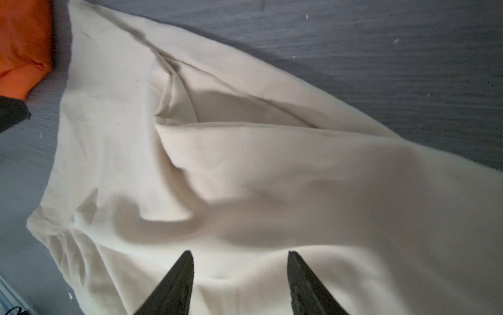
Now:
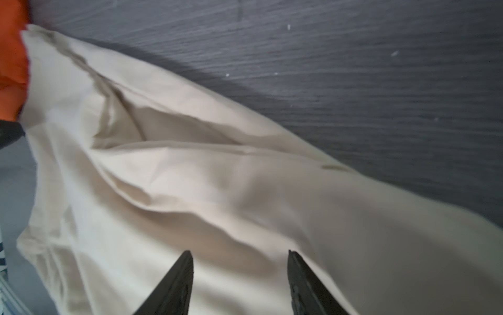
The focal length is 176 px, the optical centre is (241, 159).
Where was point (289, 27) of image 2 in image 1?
[307, 16]
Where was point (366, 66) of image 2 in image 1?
[372, 51]
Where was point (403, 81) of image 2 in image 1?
[402, 63]
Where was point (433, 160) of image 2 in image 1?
[425, 129]
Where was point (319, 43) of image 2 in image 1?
[333, 31]
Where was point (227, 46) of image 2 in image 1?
[249, 32]
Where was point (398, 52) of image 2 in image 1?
[398, 39]
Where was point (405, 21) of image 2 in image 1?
[405, 14]
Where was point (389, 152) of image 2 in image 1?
[389, 124]
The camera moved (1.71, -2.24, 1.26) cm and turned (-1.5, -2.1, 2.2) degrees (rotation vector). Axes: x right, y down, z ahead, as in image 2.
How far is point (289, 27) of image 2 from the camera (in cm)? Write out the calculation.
Match in image 1: (307, 16)
Lens distortion: small, but non-square pixels can throw off triangulation
Depth by eye ≈ 10.0 cm
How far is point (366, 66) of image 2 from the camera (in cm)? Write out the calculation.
Match in image 1: (372, 51)
Lens distortion: small, but non-square pixels can throw off triangulation
Depth by eye ≈ 8.7 cm
